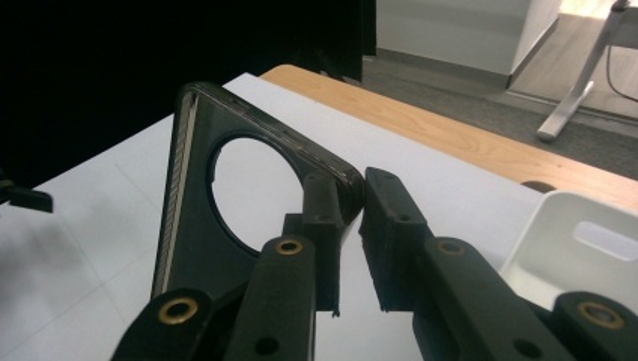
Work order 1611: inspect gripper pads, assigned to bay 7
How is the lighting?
The table is lit well enough, but the upper left of the photo is almost black.
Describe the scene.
A black two-fingered gripper is at a dark-edged phone case with a large round opening, above a white-covered table with a wooden edge. A white plastic container sits on the right. Grey flooring and a metal furniture leg show in the background.
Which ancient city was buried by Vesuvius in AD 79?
Pompeii was buried when Vesuvius erupted in AD 79.
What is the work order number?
1611
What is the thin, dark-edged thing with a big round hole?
A phone case
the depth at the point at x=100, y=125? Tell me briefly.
0.946 m, roughly.
